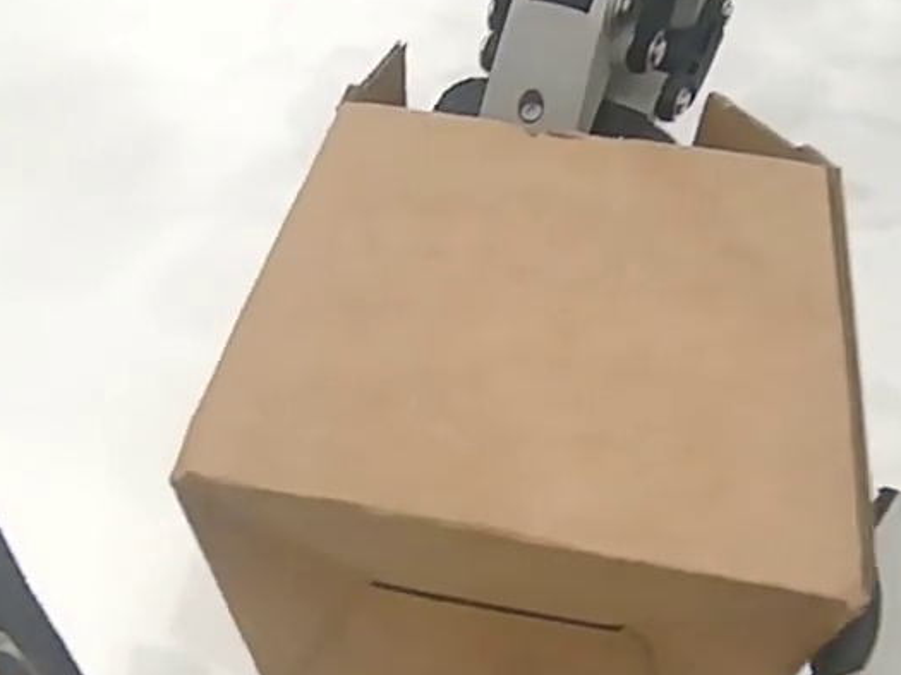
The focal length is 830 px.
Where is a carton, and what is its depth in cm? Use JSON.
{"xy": [539, 430], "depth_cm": 10.0}
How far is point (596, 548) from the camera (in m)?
0.09
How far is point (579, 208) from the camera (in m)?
0.12
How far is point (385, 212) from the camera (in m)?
0.12
